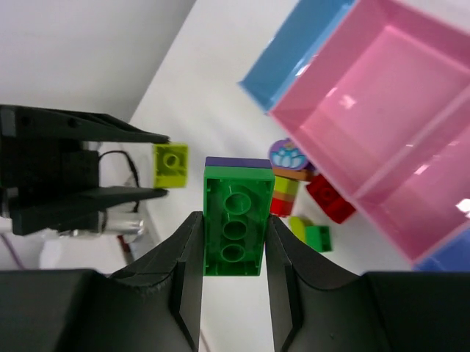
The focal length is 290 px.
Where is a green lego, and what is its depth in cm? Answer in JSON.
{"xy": [237, 192], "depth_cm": 12.8}
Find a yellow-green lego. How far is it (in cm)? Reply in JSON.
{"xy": [286, 186], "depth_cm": 37.5}
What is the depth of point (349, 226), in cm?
34.1
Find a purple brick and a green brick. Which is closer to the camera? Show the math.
Purple brick: pixel (211, 160), depth ≈ 13.8 cm
Green brick: pixel (317, 235), depth ≈ 33.7 cm
Comparison: 13.8 < 33.7
Answer: purple brick
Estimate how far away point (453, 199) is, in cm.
27.7
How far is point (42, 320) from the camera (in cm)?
3.0
